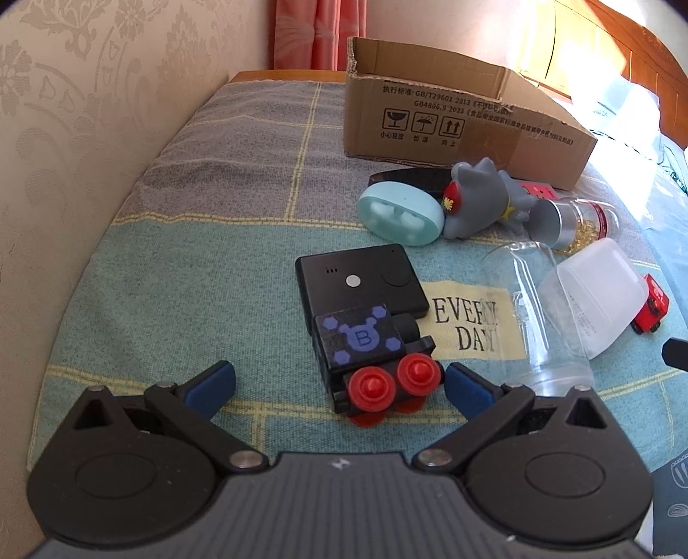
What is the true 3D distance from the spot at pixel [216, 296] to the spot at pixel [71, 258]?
Somewhere around 11.5 cm.
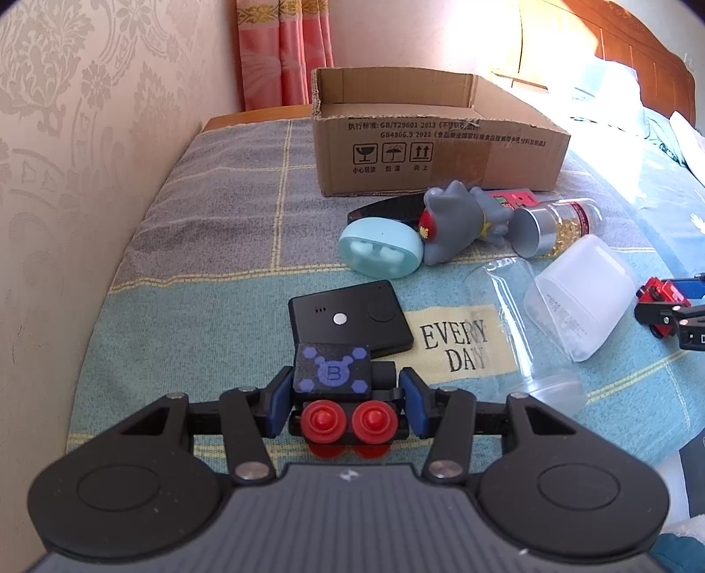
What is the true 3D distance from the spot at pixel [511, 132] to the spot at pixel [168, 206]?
Somewhere around 32.7 cm.
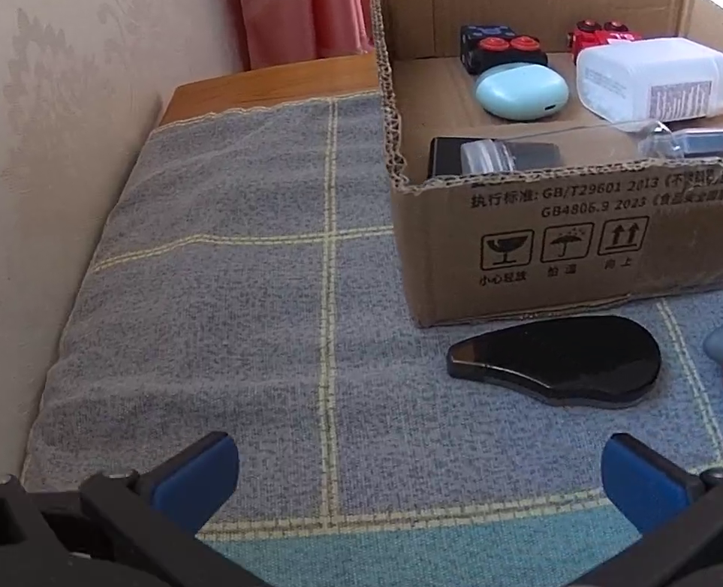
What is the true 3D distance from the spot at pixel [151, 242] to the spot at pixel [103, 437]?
Somewhere around 11.9 cm.
